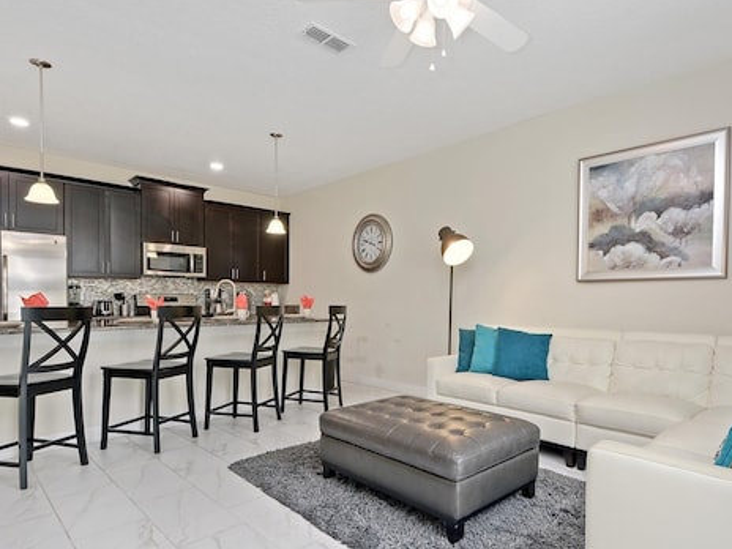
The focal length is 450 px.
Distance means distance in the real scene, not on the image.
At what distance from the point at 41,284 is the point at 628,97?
5.97 m

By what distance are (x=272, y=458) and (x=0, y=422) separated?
6.03 ft

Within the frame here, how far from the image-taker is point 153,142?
5.01 metres

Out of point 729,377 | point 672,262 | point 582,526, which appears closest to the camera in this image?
point 582,526

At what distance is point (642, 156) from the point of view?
10.5 ft

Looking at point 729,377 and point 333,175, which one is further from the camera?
point 333,175

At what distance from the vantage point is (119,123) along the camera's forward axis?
14.7ft

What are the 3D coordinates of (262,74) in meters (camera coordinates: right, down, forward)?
(-0.73, -1.45, 3.39)

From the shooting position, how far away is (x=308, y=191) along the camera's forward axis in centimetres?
692

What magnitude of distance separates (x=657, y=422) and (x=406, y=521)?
1490mm

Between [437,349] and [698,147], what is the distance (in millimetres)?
2938

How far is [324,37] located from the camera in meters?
2.85

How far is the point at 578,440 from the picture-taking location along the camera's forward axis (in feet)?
8.90

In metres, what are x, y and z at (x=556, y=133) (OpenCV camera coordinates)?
(1.67, -1.24, 3.77)

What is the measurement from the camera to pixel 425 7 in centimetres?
203

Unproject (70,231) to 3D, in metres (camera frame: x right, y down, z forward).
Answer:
(-3.25, -0.48, 5.43)

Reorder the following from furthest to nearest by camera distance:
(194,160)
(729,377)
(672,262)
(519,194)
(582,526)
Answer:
1. (194,160)
2. (519,194)
3. (672,262)
4. (729,377)
5. (582,526)

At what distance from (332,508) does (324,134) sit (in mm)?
3475

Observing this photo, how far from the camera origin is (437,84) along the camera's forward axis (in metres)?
3.40

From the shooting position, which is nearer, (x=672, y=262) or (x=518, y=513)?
(x=518, y=513)

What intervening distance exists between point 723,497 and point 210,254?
631 centimetres

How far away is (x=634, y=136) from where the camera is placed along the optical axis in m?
3.25
